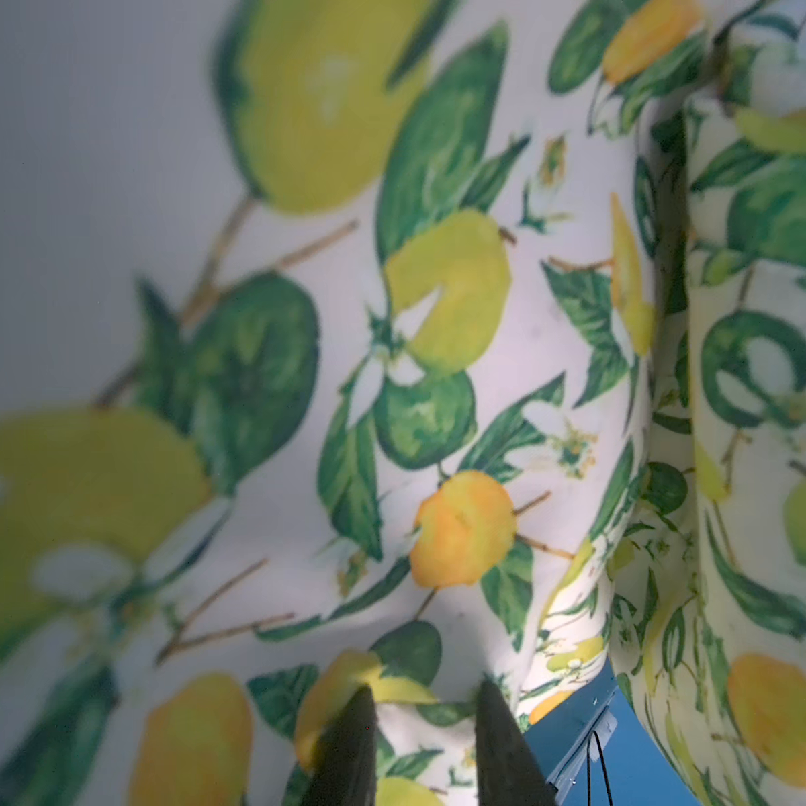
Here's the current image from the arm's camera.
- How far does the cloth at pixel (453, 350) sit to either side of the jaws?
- Right: 0.004 m
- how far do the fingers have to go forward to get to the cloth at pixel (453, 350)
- 0.006 m
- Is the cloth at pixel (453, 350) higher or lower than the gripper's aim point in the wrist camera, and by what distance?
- Up: 0.065 m
